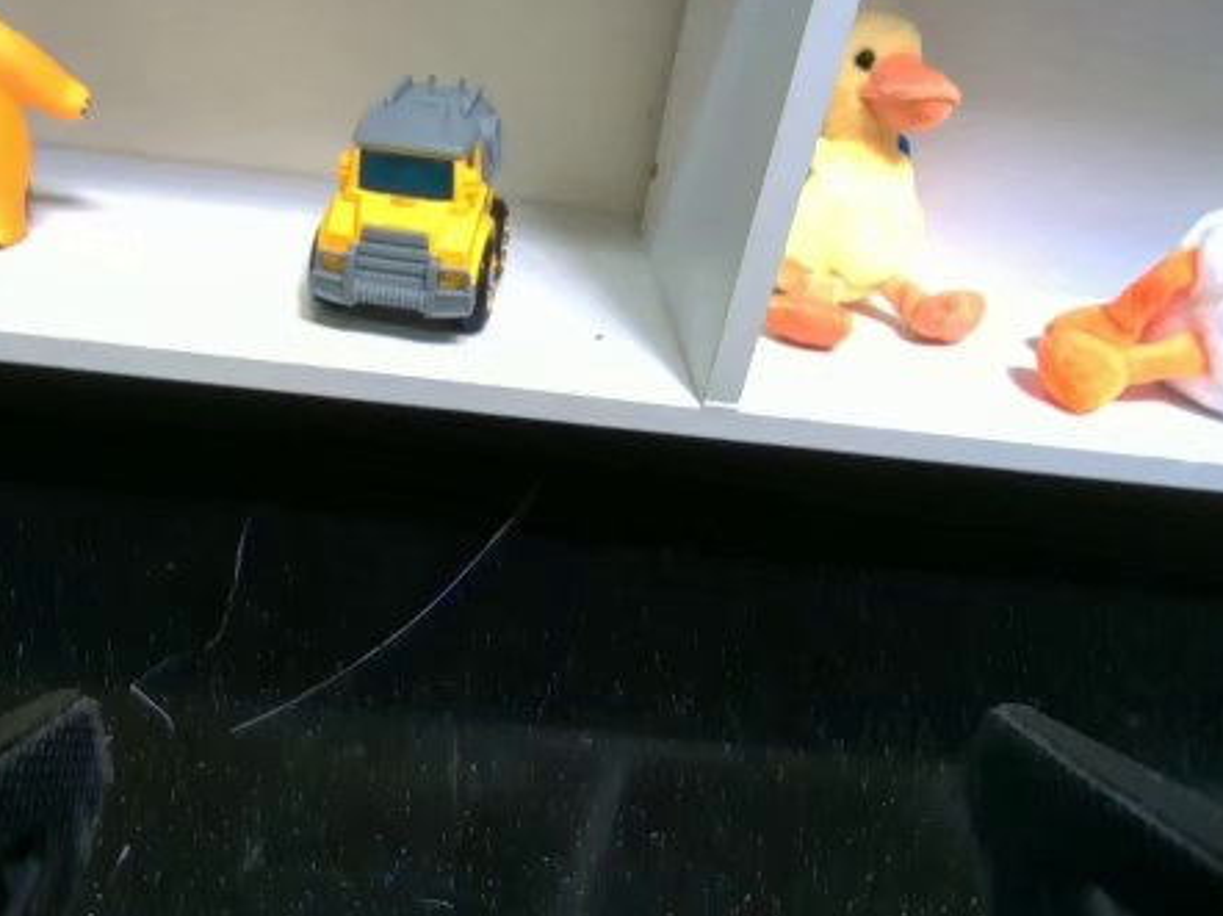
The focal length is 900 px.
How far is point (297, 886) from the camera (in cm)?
24.3
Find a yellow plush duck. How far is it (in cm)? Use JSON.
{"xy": [853, 244], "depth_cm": 34.3}
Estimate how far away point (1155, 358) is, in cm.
33.6
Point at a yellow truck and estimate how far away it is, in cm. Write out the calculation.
Location: (410, 233)
Opposite edges: (339, 182), (508, 215)
Size in pixels = sqrt((508 - 339)**2 + (215 - 182)**2) = 172 px
Physical size ~ 6.0 cm
Distance = focal length * physical size / size in pixels = 900 * 6.0 / 172 = 31.4 cm
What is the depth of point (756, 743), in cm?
30.5
